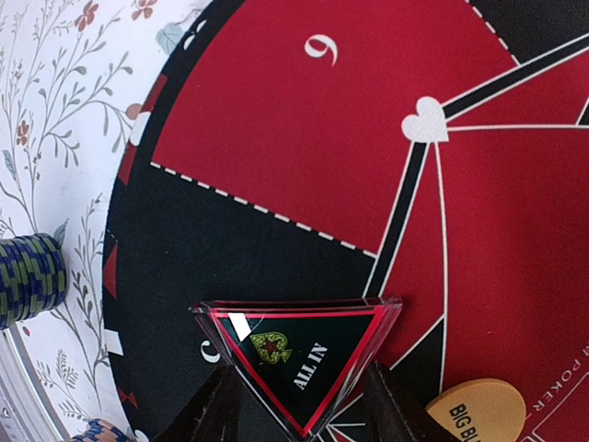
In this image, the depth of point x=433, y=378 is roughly 9 cm.
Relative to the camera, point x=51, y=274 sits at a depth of 11 cm.
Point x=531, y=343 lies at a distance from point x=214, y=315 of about 11 cm.
